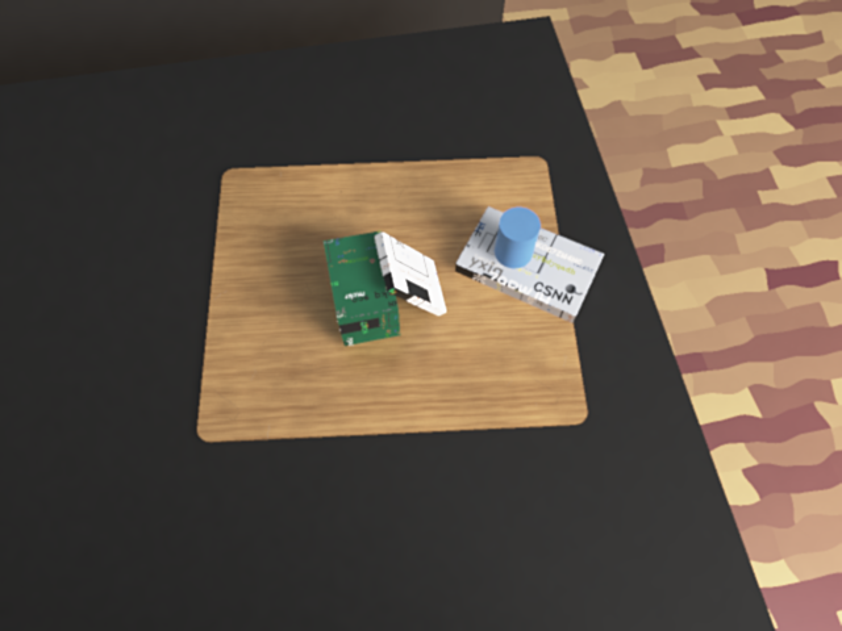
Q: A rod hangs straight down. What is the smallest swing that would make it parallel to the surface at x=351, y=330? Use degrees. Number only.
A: 0
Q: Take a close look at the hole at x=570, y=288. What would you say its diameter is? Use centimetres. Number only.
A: 1
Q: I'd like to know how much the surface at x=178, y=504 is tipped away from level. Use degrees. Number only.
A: 0
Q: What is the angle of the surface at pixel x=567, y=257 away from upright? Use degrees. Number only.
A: 90
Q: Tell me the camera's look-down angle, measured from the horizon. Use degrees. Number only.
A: 64
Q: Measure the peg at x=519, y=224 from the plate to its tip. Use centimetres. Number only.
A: 4
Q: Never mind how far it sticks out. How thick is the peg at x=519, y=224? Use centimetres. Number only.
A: 3
